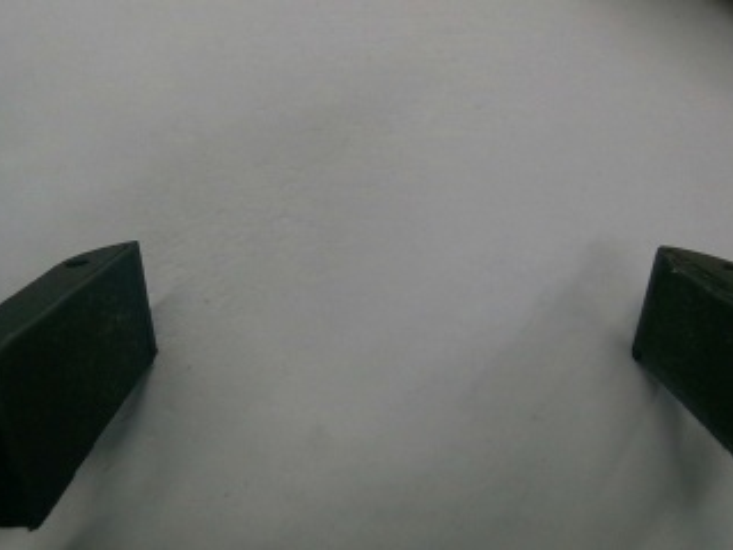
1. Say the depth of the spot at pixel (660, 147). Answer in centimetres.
Estimated at 12.2 cm.
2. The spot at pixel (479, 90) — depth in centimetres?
Around 12.7 cm.
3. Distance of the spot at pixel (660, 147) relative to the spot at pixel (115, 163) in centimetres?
Looks like 13.0 cm.
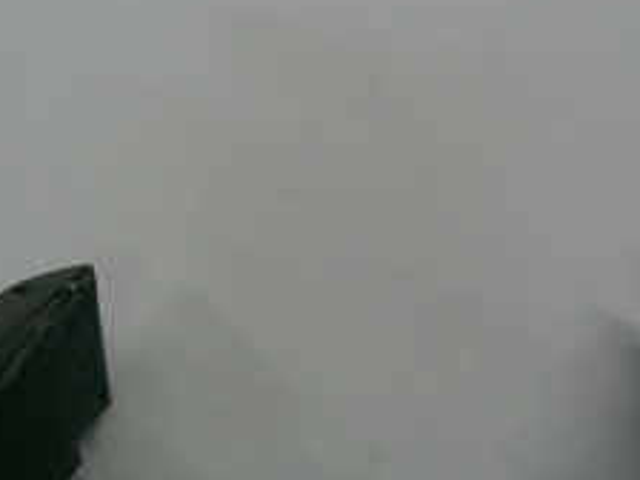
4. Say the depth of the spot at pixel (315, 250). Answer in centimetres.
Estimated at 11.2 cm.
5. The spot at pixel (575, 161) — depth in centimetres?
Around 12.1 cm.
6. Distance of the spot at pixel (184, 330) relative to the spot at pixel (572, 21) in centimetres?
Looks like 10.8 cm.
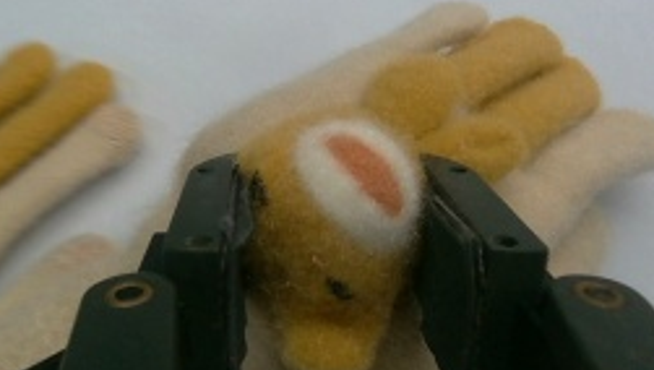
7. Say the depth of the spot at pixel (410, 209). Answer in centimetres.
Estimated at 9.3 cm.
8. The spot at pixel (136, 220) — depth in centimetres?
Around 16.1 cm.
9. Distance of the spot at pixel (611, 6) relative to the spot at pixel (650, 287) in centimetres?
Looks like 11.9 cm.
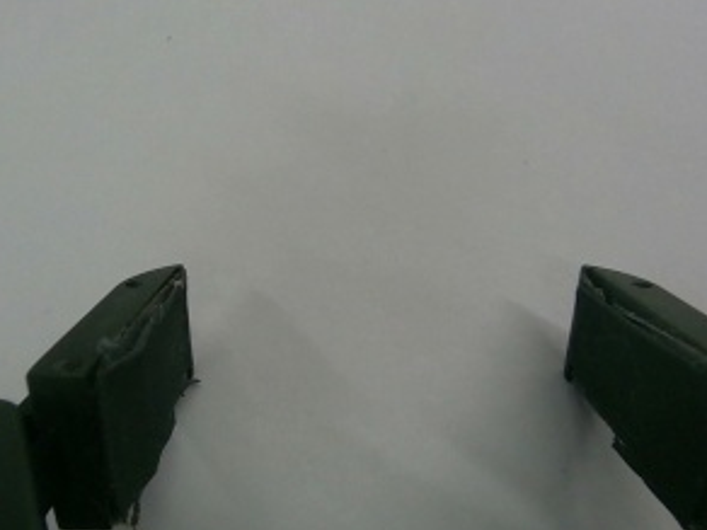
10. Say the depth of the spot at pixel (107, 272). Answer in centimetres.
Estimated at 11.5 cm.
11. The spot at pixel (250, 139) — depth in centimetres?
Around 13.5 cm.
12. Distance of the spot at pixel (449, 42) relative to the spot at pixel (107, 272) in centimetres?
Looks like 11.5 cm.
